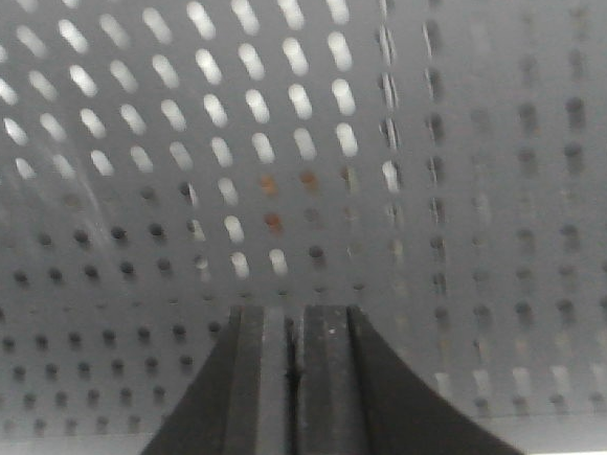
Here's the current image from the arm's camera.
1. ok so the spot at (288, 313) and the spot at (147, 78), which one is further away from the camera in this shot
The spot at (288, 313)
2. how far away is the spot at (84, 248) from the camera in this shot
19.7 centimeters
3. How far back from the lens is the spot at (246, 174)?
18.1 centimeters
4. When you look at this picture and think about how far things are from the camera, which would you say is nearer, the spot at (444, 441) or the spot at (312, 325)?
The spot at (444, 441)
